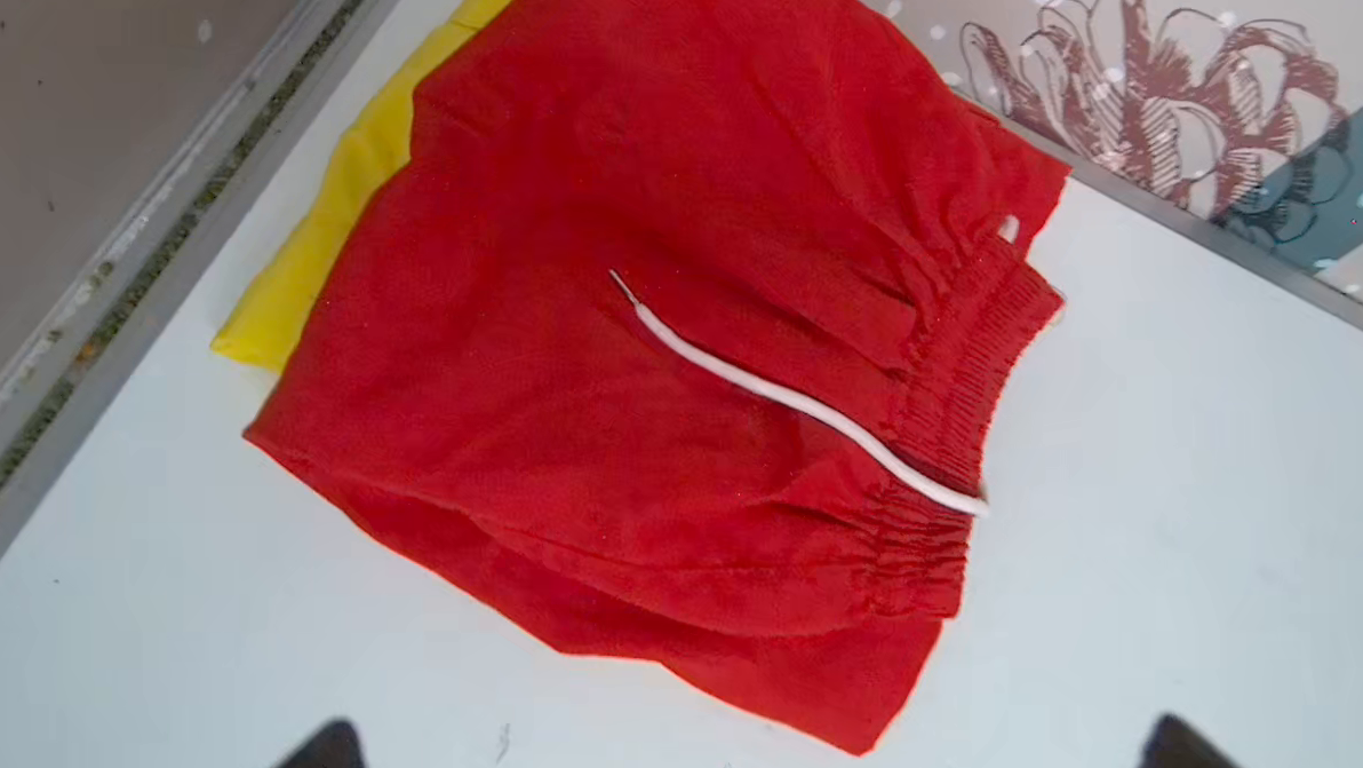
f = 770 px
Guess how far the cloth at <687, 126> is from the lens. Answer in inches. ~12.1 inches
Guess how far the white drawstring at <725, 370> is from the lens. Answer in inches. ~11.8 inches
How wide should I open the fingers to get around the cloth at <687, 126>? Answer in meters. ~0.247 meters
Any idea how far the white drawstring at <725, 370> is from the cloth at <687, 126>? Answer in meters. ~0.092 meters
